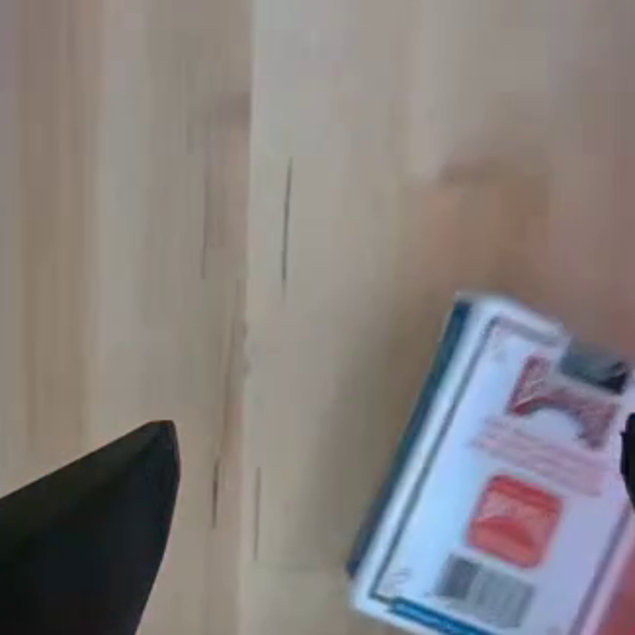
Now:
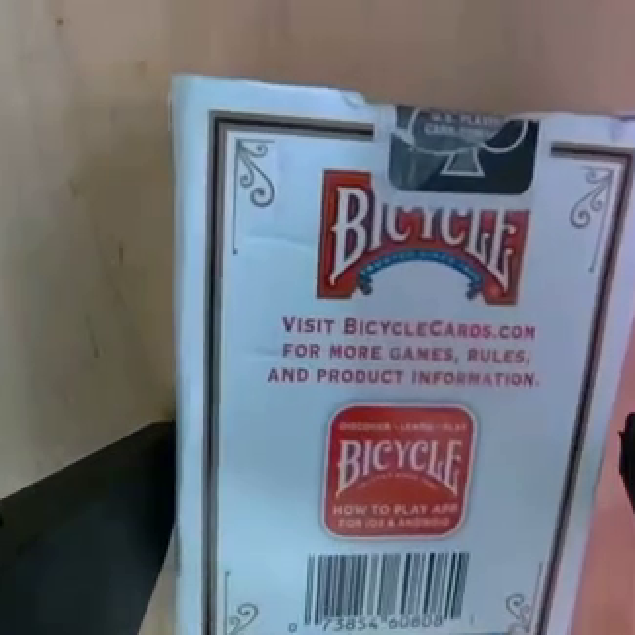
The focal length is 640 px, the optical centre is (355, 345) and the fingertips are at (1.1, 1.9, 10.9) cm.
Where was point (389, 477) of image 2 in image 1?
[508, 522]
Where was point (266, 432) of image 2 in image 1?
[455, 470]
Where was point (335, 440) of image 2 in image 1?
[487, 489]
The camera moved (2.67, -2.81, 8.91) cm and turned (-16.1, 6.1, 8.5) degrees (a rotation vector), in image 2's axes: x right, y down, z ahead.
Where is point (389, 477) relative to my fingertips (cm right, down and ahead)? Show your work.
In image 1: (508, 522)
Lens distortion: small
Corrected for the turn = (508, 522) rotated by (16.1, -6.1, -8.5) degrees = (444, 319)
Shift in y = 319 - 477 = -158 px
Pixels from centre = 319 - 345 = -26 px
Depth = (focal length × move down - pixels from centre × move ahead) / shift = (640 × (-2.81) - (-26) × 8.91) / (-158) = (-1798.4 - (-231.66)) / (-158) = -1566.74 / (-158) = 9.9 cm
Right of the camera = (x - centre x) × depth / focal length = (389 - 355) × 9.9 / 640 = 0.5 cm
Down from the camera = (y - centre y) × depth / focal length = (477 - 345) × 9.9 / 640 = 2.0 cm
From the fingertips = (right, down, depth) - fingertips = (0.5, 2.0, 9.9) - (1.1, 1.9, 10.9) = (-0.6, 0.1, -1.0) cm
Would closing now pinch that exact spot? yes
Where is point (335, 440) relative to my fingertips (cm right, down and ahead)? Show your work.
In image 1: (487, 489)
Lens distortion: small
Corrected for the turn = (487, 489) rotated by (16.1, -6.1, -8.5) degrees = (421, 291)
Shift in y = 291 - 440 = -149 px
Pixels from centre = 291 - 345 = -54 px
Depth = (focal length × move down - pixels from centre × move ahead) / shift = (640 × (-2.81) - (-54) × 8.91) / (-149) = (-1798.4 - (-481.14)) / (-149) = -1317.26 / (-149) = 8.8 cm
Right of the camera = (x - centre x) × depth / focal length = (335 - 355) × 8.8 / 640 = -0.3 cm
Down from the camera = (y - centre y) × depth / focal length = (440 - 345) × 8.8 / 640 = 1.3 cm
From the fingertips = (right, down, depth) - fingertips = (-0.3, 1.3, 8.8) - (1.1, 1.9, 10.9) = (-1.4, -0.6, -2.1) cm
Would closing now pinch that exact spot? maybe
